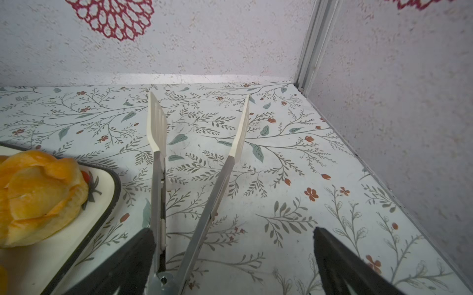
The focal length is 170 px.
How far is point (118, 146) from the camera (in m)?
0.254
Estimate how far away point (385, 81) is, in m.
0.280
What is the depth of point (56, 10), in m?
0.341
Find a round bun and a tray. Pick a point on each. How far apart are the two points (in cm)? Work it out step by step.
Round bun: pixel (43, 185), depth ≈ 14.7 cm
Tray: pixel (50, 253), depth ≈ 15.0 cm
Difference in the image plane ≈ 5.9 cm
Depth difference = 15.0 - 14.7 = 0.3 cm
Straight-line distance = sqrt(difference in the image plane^2 + depth difference^2) = sqrt(5.9^2 + 0.3^2) = 5.9 cm
